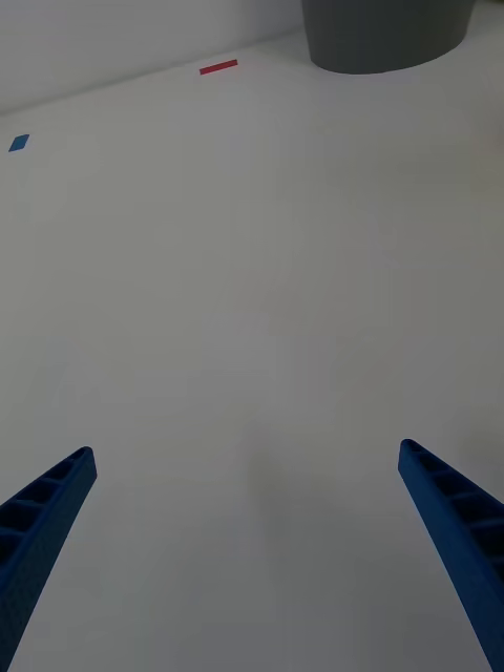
How far does the gray bin at pixel (387, 32) lie from the point of view of this shot? A rough figure will do. Write numbers in words. -> Thirty-six centimetres
Distance of the spot at (394, 176) from camera < 46 centimetres? (yes/no) -> Yes
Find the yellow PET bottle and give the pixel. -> Yellow PET bottle not found
